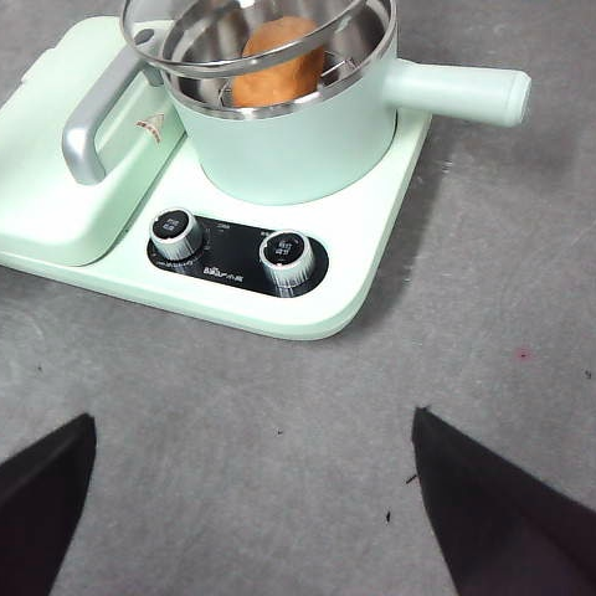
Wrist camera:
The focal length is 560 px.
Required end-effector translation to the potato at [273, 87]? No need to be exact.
You'd move 0.01 m right, 0.07 m up and 0.27 m forward.
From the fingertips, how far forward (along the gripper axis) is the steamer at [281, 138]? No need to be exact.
0.25 m in the pointing direction.
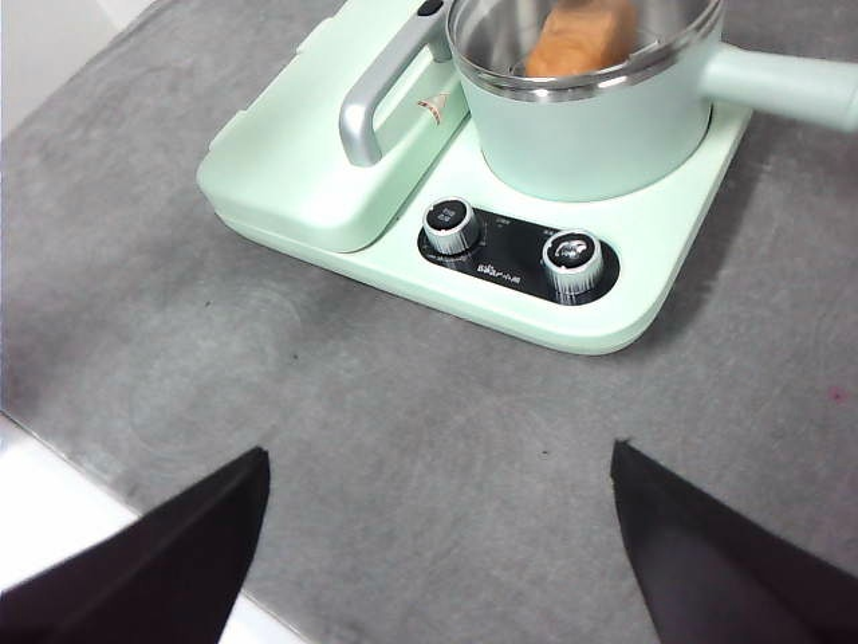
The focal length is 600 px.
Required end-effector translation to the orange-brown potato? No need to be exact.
You'd move 0.08 m right, 0.10 m up and 0.27 m forward.
